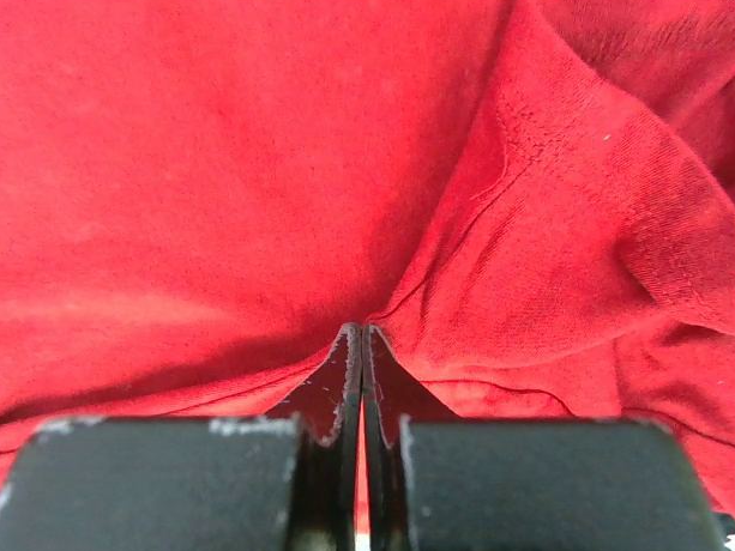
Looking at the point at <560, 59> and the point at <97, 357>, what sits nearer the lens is the point at <560, 59>.
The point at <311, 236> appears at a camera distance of one hundred sixty-nine millimetres.
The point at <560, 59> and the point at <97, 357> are one hundred ninety millimetres apart.
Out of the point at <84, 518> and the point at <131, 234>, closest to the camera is the point at <84, 518>.
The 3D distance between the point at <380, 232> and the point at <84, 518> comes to one hundred forty-five millimetres.
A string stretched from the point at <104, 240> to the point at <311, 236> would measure seventy-two millimetres.
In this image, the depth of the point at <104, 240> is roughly one hundred sixty-three millimetres.
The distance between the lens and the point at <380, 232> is one hundred sixty-nine millimetres.
